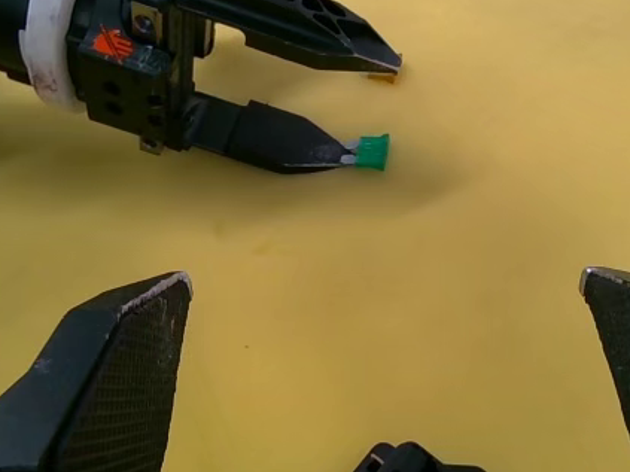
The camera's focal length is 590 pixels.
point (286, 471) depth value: 16.2 centimetres
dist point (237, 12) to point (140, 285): 12.4 centimetres
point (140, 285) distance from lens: 9.2 centimetres
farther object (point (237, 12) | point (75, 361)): point (237, 12)
